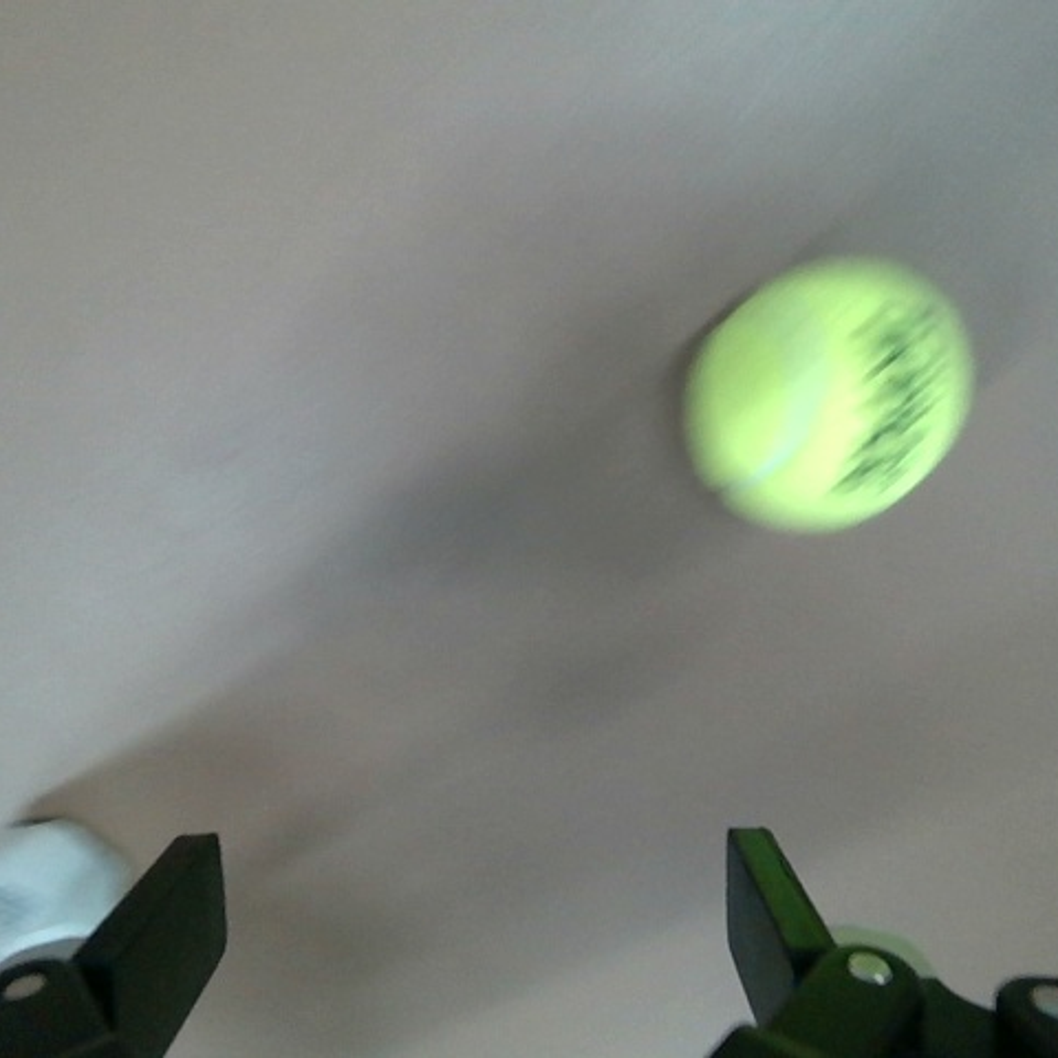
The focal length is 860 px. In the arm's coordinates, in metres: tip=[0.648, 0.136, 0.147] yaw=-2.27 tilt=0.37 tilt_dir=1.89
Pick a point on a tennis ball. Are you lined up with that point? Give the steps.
Tennis ball: at (827, 395)
Going straight down, the gripper lands at: (581, 526)
Offset right in the picture ≈ 0.069 m
Offset up in the picture ≈ 0.064 m
Picture right, in the arm's axes = (cos(yaw), sin(yaw)) = (cos(-2.27), sin(-2.27)) = (-0.644, -0.765)
Picture up, in the arm's axes = (-sin(yaw), cos(yaw)) = (0.765, -0.644)
Move = offset right × picture right + offset up × picture up = 0.069 × (-0.644, -0.765) + 0.064 × (0.765, -0.644) = (0.005, -0.094) m
New position = tip + move = (0.648, 0.136) + (0.005, -0.094) = (0.653, 0.042) m
Length of the move = √(0.005² + (-0.094)²) = 0.094 m
Lined up (within 0.02 m)? 0.094 ≥ 0.02, so no
